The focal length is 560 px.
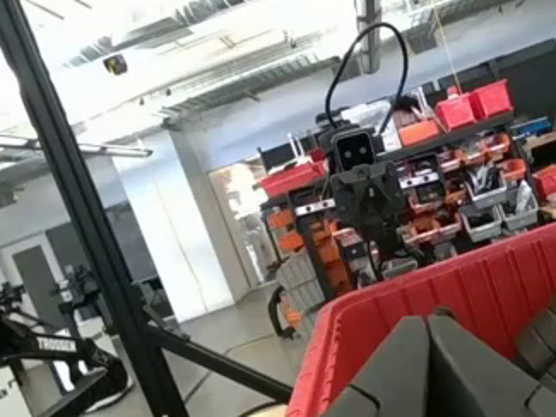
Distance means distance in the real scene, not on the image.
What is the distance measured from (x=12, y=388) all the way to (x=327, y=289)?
2.415 metres

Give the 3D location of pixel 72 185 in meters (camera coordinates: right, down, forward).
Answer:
(-0.259, -0.028, 0.767)

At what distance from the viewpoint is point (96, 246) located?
76.9cm

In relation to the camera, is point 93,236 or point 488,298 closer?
point 488,298

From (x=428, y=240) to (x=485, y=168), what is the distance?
0.390 meters

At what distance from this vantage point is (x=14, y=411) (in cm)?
381.9

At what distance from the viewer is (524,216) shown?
219.3cm

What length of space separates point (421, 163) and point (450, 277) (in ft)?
6.137

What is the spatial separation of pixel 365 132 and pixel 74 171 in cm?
38.0

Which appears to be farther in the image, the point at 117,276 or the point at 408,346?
the point at 117,276

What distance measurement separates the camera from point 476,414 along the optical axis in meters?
0.065

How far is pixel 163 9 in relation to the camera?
4024 millimetres

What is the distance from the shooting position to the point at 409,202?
238.5 cm

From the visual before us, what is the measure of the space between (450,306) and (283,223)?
7.745 ft

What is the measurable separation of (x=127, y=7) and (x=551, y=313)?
4061mm

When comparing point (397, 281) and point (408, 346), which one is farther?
point (397, 281)

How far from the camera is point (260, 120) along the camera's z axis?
5.624 m

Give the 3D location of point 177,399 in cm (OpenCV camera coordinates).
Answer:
(-13.7, 26.6, 78.2)

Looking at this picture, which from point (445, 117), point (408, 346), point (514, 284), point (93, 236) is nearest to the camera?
point (408, 346)

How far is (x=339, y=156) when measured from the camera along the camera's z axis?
2.265 ft

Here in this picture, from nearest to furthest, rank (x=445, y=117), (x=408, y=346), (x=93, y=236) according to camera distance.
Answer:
(x=408, y=346), (x=93, y=236), (x=445, y=117)

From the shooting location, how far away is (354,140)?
0.685m

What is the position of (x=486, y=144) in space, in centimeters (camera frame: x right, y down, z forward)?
(92.3, -28.6, 234.7)
